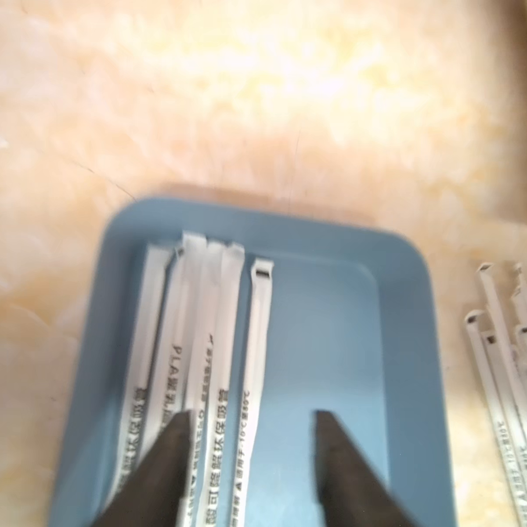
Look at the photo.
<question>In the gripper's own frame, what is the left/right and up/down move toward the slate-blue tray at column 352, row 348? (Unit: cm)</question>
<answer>Move the gripper 6.9 centimeters right and 5.0 centimeters down.</answer>
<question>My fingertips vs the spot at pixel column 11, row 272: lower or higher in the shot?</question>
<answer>In the shot, the fingertips appear lower than the spot at pixel column 11, row 272.</answer>
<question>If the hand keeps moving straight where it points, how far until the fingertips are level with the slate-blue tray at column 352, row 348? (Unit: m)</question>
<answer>Approx. 0.089 meters.</answer>
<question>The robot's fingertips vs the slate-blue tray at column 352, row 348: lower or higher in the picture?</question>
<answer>The robot's fingertips are lower in the picture.</answer>
